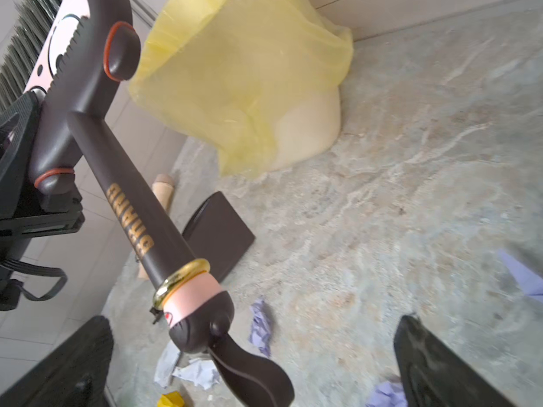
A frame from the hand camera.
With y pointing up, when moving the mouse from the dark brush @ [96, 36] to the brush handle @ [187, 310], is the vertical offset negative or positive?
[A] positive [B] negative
B
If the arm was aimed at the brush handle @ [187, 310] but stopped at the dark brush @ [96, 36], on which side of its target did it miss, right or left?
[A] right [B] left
B
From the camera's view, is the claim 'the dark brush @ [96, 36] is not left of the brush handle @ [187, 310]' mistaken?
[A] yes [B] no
A
